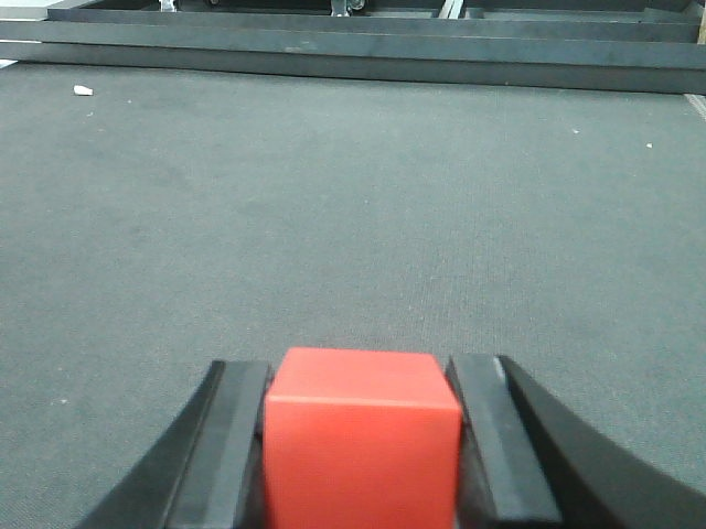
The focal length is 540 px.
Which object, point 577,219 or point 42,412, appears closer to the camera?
point 42,412

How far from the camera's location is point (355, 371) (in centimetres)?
11.1

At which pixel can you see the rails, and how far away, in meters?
[354, 50], 0.931 meters

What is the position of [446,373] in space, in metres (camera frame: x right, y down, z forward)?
(0.019, 0.026, 0.112)

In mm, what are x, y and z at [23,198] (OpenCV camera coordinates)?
(-387, -54, 646)

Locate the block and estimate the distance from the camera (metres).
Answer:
[363, 442], 0.100 metres

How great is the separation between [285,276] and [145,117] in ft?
1.543

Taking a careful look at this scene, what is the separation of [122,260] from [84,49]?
689 millimetres

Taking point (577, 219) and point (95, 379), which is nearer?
point (95, 379)

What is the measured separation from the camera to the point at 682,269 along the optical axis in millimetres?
509

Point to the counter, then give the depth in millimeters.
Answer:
(354,222), 592 millimeters

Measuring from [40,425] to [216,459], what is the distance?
37.1 cm

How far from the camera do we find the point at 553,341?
1.444 feet

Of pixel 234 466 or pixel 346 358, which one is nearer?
pixel 234 466

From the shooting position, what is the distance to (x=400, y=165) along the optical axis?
69.6 cm

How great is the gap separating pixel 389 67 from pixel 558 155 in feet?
1.191

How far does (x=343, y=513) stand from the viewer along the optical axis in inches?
4.01

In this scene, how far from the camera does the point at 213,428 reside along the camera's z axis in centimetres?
9.4

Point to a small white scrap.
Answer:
(82, 92)

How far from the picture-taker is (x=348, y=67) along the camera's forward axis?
0.954 m

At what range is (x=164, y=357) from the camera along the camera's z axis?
0.435 metres
